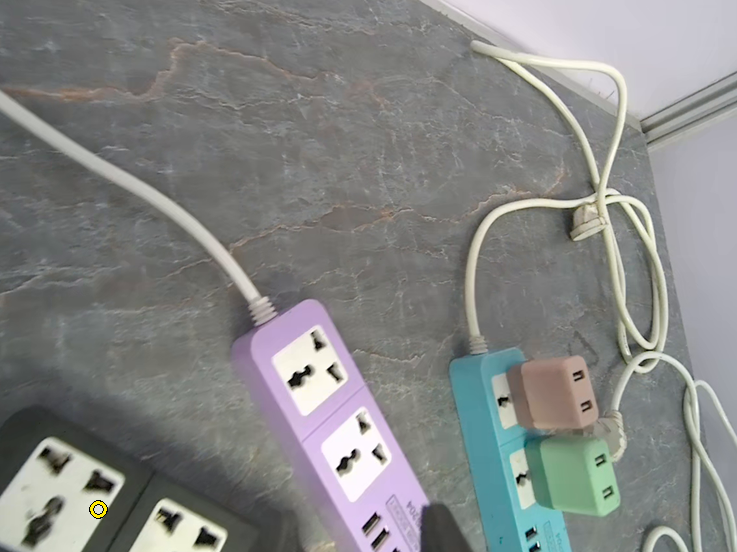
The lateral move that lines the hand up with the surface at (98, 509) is 9.7 cm left.
